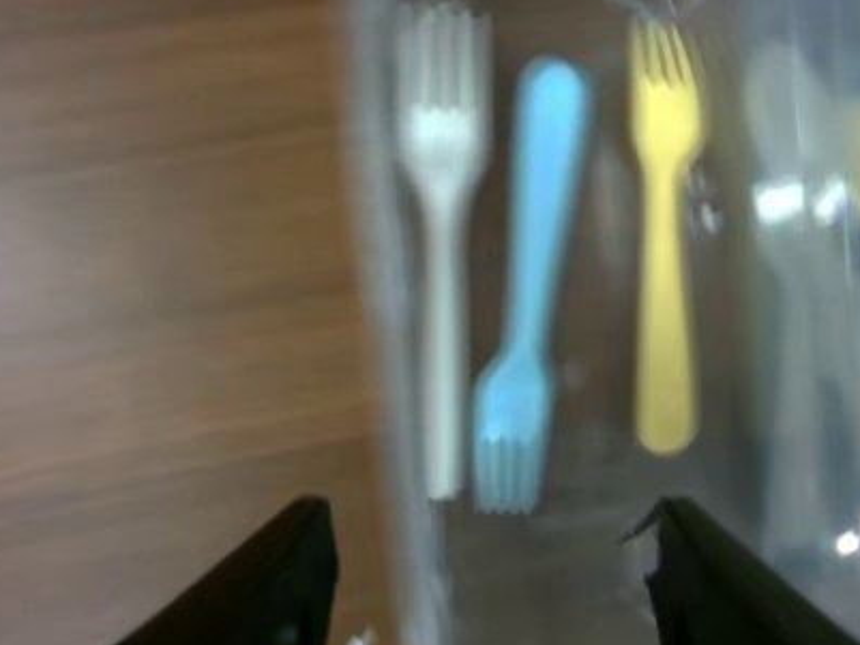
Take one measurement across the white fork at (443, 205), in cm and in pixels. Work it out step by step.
Physical size ≈ 17.9 cm
Edges: (443, 5), (443, 498)
Apparent size = 498 - 5 = 493 px
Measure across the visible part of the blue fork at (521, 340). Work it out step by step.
Physical size ≈ 16.8 cm
Edges: (501, 510), (556, 62)
Apparent size = √((556 - 501)² + (510 - 62)²) = 451 px
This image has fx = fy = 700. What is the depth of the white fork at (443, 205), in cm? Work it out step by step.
Depth = focal length × physical size / apparent size = 700 × 17.9 / 493 = 25.4 cm
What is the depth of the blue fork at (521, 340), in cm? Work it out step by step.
Depth = focal length × physical size / apparent size = 700 × 16.8 / 451 = 26.1 cm
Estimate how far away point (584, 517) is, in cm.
26.9
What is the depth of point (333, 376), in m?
0.25
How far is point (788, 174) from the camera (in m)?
0.27
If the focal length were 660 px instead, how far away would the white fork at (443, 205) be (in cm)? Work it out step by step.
Depth = focal length × physical size / apparent size = 660 × 17.9 / 493 = 24.0 cm
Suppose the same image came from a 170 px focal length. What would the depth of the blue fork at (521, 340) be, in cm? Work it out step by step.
Depth = focal length × physical size / apparent size = 170 × 16.8 / 451 = 6.3 cm
